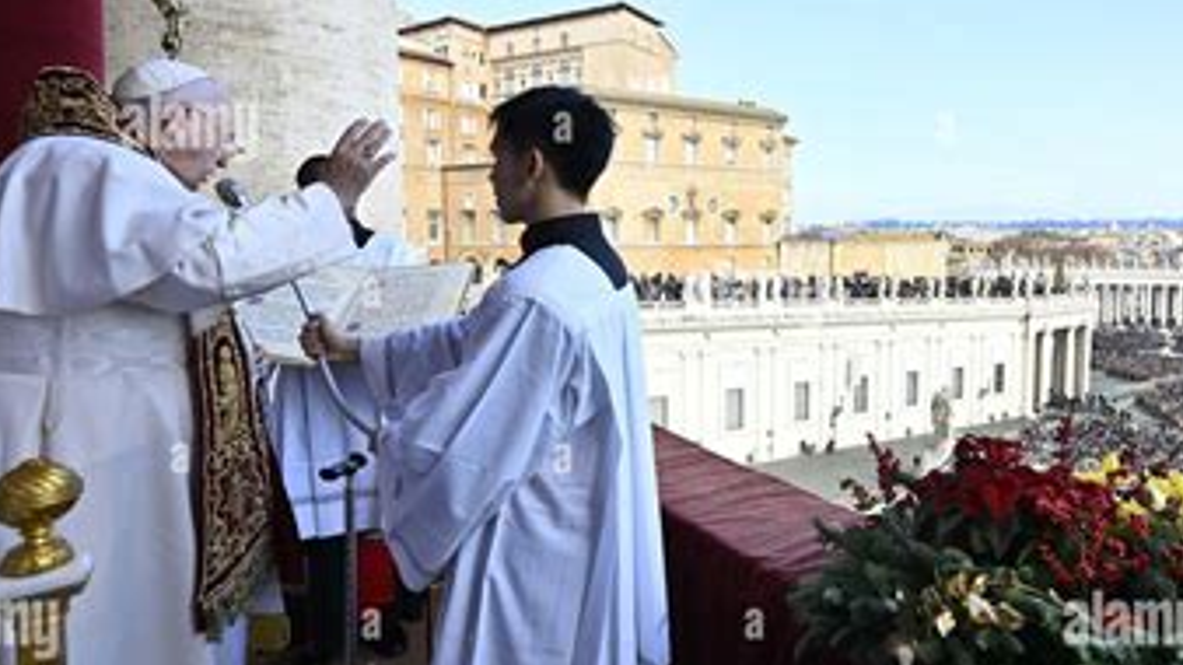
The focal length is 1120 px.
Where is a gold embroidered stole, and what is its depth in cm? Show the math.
Pixel: (218, 397)
Edges: (71, 68), (260, 572)
Apparent size = √((260 − 71)² + (572 − 68)²) = 538 px
Physical size ≈ 107.4 cm
Distance = focal length × physical size ÷ apparent size = 1120 × 107.4 ÷ 538 = 223.6 cm
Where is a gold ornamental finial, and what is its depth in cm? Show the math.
Pixel: (33, 516)
Edges: (26, 575), (40, 460)
Apparent size = √((40 − 26)² + (575 − 460)²) = 116 px
Physical size ≈ 17.8 cm
Distance = focal length × physical size ÷ apparent size = 1120 × 17.8 ÷ 116 = 171.9 cm
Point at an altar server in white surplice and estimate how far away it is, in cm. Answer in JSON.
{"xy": [533, 509], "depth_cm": 199.3}
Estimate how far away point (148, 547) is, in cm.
210.2
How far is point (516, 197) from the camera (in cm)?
201.9
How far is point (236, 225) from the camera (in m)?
1.942
